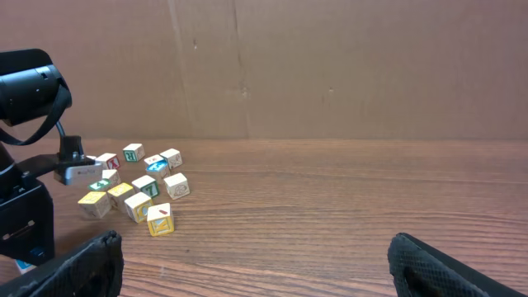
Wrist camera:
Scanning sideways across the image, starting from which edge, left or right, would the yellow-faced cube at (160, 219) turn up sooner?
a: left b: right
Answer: a
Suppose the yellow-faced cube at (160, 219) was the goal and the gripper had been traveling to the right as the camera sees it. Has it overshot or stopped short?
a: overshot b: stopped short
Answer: a
